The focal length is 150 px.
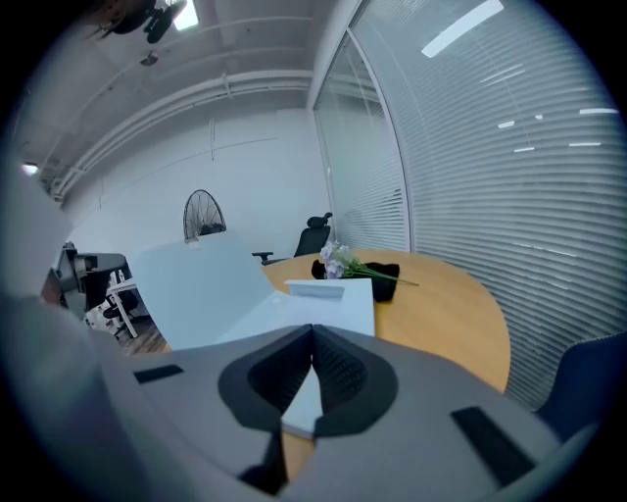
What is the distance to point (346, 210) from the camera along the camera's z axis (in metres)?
1.343

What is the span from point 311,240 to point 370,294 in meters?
1.209

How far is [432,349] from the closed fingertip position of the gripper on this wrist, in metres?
0.232

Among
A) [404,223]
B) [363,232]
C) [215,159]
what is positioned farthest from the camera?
[215,159]

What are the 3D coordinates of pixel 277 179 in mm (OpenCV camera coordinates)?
(-479, -865, 1668)

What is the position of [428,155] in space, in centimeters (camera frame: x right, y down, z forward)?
(47.0, -40.1, 46.7)

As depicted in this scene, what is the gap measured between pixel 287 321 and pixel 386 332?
0.671ft

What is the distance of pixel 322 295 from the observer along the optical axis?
37.5 cm

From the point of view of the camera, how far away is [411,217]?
2.116 ft

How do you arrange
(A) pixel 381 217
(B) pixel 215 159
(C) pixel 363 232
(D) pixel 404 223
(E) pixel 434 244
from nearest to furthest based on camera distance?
1. (E) pixel 434 244
2. (D) pixel 404 223
3. (A) pixel 381 217
4. (C) pixel 363 232
5. (B) pixel 215 159

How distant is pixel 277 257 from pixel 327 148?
139.8 cm

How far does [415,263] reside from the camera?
0.533 m

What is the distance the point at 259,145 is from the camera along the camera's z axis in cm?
158.0

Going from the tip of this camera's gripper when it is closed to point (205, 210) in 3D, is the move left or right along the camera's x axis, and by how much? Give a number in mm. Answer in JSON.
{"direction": "left", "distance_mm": 1020}

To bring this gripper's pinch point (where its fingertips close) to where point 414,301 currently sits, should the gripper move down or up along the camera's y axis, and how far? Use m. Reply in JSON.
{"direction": "down", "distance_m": 0.070}

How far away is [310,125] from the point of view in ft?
5.451

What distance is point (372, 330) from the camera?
0.614ft

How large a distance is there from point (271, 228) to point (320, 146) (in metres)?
1.154

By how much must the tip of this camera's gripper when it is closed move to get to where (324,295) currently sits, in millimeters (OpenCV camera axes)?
(27, 64, 265)

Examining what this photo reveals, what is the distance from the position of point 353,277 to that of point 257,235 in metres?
1.547

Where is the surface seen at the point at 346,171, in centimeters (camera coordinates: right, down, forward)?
(25.6, -69.4, 118.1)

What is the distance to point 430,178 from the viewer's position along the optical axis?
0.499 meters

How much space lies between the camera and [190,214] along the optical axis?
1103mm

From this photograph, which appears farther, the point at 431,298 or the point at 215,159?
the point at 215,159

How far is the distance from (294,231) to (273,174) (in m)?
0.767

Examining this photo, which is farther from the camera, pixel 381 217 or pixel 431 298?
pixel 381 217

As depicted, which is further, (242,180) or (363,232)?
(242,180)
